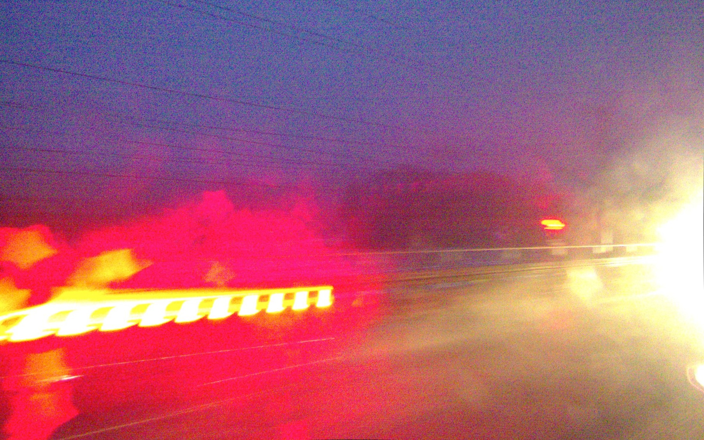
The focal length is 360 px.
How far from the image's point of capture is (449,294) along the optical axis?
26.9 ft

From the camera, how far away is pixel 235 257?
2.22m

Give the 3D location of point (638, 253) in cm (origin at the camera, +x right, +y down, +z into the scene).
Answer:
(961, 99, 1221)

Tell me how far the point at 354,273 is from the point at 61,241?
181 cm

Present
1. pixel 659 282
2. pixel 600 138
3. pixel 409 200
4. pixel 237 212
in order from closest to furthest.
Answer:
pixel 237 212 < pixel 659 282 < pixel 600 138 < pixel 409 200

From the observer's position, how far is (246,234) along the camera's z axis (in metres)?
2.37

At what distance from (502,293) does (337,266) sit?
6.71 metres

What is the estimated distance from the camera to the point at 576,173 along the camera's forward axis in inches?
628

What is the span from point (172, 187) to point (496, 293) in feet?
25.6

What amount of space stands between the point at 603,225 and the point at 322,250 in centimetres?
1562

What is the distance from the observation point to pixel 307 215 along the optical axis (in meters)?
2.70

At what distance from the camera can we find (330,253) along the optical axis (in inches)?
105

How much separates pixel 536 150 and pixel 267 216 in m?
16.8

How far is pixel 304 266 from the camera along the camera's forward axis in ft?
8.10

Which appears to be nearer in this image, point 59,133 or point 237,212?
point 59,133

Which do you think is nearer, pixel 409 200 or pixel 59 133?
pixel 59 133

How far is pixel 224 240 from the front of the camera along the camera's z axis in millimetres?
2077

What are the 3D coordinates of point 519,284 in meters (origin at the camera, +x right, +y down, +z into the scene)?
(4.35, 1.56, 9.55)

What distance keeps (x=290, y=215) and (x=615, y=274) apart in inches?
484

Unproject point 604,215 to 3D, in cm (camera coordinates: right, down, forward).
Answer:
(997, -28, 1441)

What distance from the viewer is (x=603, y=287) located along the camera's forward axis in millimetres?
9782

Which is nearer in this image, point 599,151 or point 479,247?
point 479,247

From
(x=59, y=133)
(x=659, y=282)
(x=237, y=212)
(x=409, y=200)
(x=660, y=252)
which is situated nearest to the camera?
(x=59, y=133)
